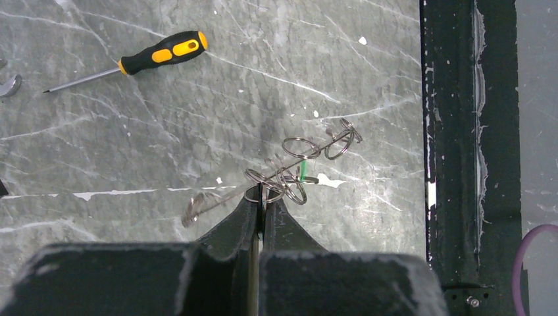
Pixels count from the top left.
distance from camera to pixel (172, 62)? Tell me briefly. It's about 12.8 inches away.
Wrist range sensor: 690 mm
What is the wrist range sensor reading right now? 690 mm
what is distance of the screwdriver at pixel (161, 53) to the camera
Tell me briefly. The screwdriver at pixel (161, 53) sits about 12.4 inches away.
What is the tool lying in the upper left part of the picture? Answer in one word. Screwdriver
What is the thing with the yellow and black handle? A screwdriver
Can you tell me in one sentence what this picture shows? A dark gripper reaches over a grey marbled surface, at a bundle of looped metal pieces, with a hand tool lying nearby.
